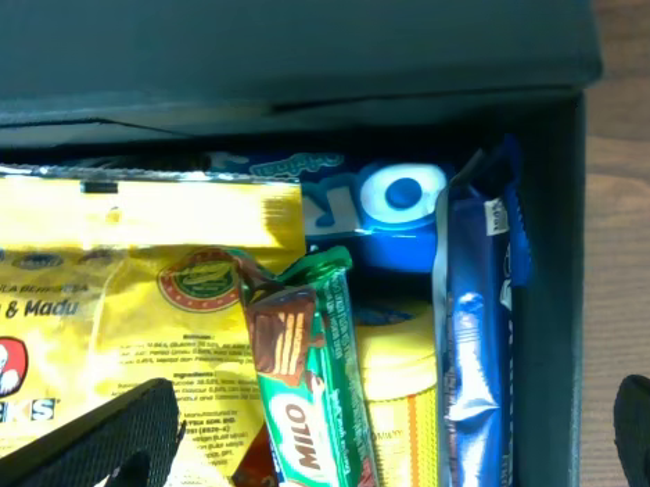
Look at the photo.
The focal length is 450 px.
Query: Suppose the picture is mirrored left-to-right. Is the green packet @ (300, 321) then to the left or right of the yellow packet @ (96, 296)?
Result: left
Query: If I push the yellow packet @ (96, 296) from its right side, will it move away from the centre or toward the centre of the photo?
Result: away from the centre
